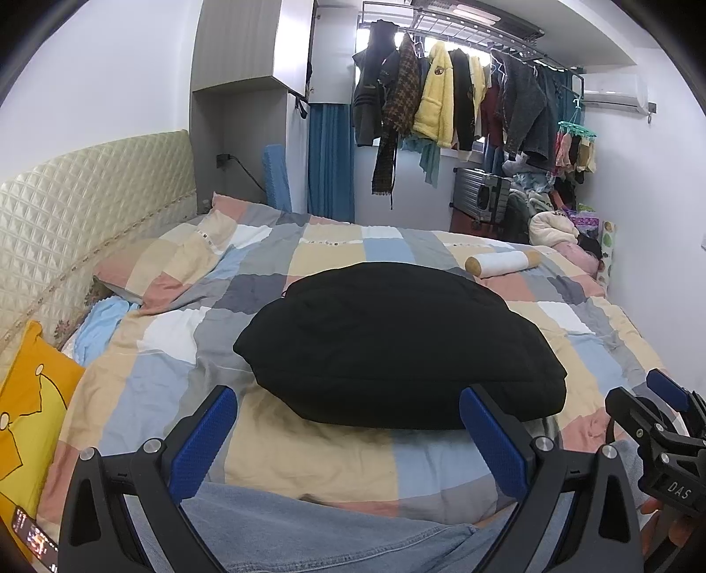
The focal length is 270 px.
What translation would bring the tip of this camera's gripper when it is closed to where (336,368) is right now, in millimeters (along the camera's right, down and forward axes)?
(-15, 39, 197)

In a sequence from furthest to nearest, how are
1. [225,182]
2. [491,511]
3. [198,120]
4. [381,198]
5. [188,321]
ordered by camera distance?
[381,198] → [225,182] → [198,120] → [188,321] → [491,511]

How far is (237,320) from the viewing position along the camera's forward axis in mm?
571

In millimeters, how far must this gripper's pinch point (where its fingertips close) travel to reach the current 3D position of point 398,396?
208

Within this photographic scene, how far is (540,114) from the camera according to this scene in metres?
1.077

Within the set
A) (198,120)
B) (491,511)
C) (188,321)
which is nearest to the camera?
(491,511)

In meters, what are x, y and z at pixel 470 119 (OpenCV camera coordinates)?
(0.655, -1.030, 1.107)

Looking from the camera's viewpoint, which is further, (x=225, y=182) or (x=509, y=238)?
(x=509, y=238)

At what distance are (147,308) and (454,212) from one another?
254.8 centimetres

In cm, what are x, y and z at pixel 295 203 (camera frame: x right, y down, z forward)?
(-39.7, -76.8, 186.1)

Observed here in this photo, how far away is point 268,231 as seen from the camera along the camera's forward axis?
1036 millimetres

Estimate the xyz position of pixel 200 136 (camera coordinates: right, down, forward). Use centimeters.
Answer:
(-81.9, -94.1, 110.3)

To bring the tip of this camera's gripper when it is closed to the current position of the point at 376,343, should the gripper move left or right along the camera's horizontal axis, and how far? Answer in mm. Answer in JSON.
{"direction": "right", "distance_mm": 35}

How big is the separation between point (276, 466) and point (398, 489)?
168mm

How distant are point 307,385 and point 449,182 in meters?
2.571

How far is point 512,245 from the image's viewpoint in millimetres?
1145

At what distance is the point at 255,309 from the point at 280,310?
251 mm

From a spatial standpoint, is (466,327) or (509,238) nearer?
(466,327)

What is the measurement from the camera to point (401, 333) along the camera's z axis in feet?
1.180

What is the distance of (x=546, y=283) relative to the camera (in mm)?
831

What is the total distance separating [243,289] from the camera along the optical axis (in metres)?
0.689

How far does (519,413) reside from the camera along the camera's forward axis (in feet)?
1.044

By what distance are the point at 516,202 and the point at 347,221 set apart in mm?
1525

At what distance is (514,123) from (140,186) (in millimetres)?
2058

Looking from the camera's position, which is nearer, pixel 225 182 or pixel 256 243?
pixel 256 243

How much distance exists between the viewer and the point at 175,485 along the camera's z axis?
53mm

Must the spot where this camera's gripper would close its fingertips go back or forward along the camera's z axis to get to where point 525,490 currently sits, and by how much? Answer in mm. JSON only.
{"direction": "back", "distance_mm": 81}
